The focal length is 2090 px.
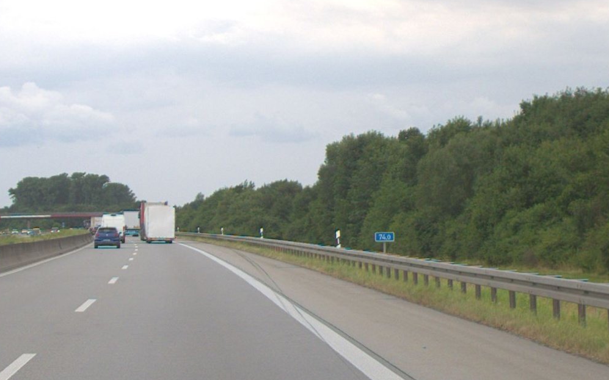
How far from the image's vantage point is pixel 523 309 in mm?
33212

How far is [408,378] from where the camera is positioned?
20690mm

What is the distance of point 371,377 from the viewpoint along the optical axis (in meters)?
20.6

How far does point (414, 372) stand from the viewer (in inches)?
848

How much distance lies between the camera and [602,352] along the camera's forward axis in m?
24.2

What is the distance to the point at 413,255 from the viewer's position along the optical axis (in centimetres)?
5274
